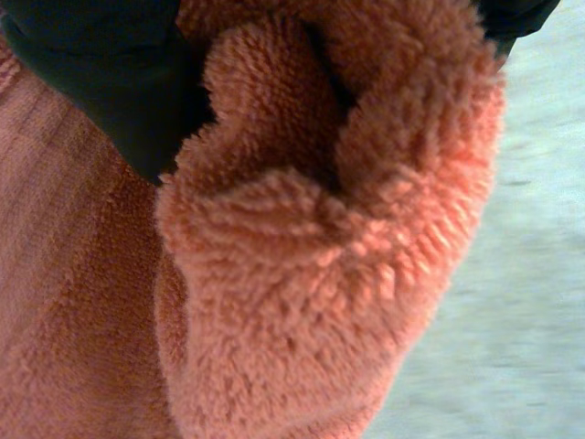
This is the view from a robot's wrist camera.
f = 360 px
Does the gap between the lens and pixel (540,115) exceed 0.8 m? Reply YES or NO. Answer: NO
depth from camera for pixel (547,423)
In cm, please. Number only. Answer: 41.4
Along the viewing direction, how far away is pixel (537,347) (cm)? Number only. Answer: 44.2
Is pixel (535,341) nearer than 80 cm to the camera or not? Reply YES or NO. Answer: YES
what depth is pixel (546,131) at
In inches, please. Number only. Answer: 21.1
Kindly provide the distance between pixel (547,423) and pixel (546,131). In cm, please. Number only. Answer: 39.9
